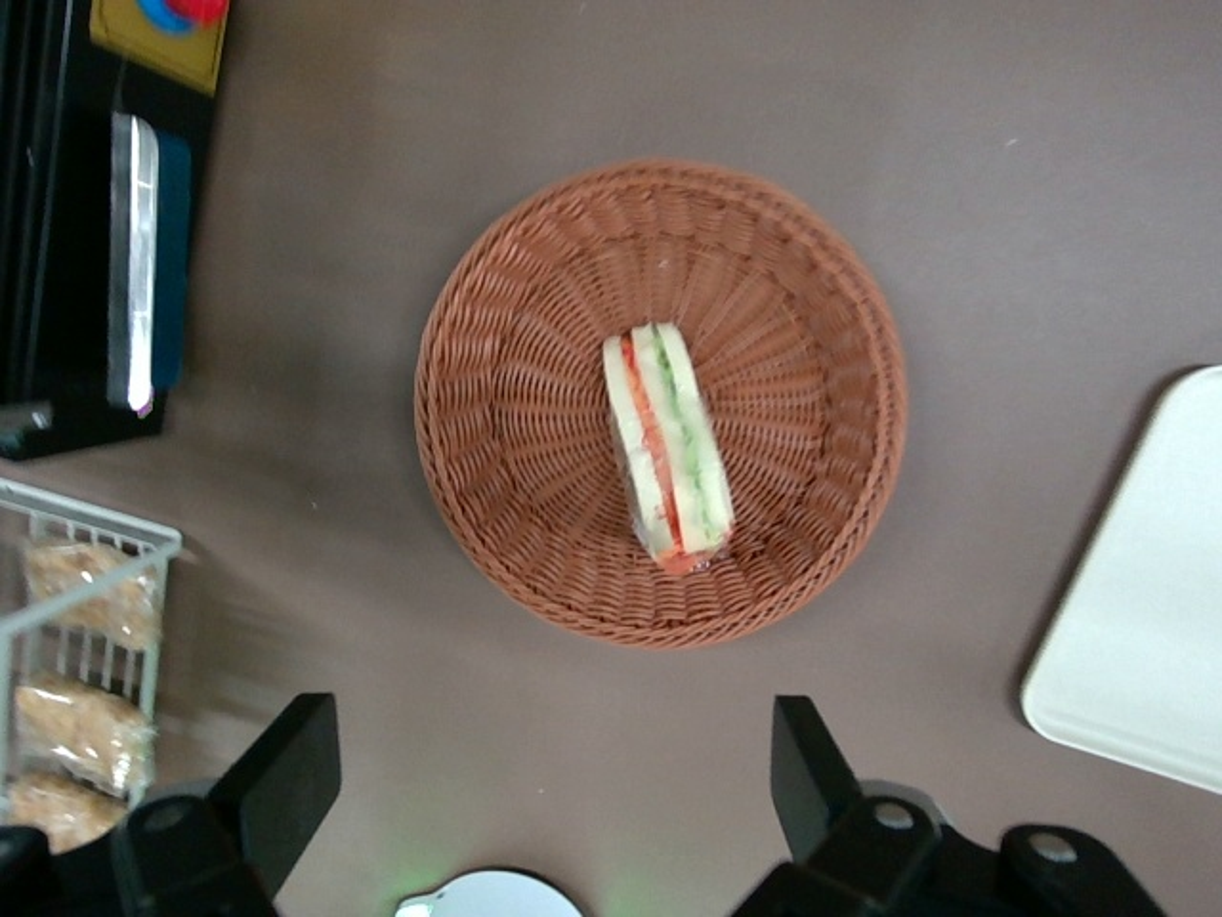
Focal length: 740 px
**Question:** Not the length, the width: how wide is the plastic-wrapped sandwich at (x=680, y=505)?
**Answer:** 2.0 inches.

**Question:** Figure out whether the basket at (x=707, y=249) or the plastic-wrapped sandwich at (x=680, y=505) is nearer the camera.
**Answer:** The plastic-wrapped sandwich.

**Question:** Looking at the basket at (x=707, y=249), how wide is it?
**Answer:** 11.3 inches.

